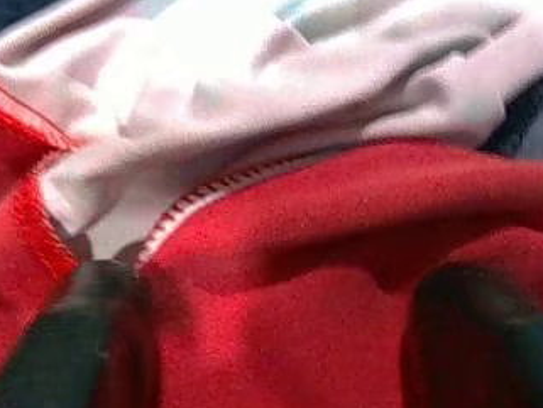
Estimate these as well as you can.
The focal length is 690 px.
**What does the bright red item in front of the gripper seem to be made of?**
It seems to be made of soft fabric with stitched edges.

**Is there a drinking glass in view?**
No, none is visible.

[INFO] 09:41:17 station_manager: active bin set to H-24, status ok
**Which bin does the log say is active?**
The log gives the active bin as H-24.

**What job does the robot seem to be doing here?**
Handling clothes or fabric

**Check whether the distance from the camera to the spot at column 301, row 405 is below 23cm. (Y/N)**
Y.

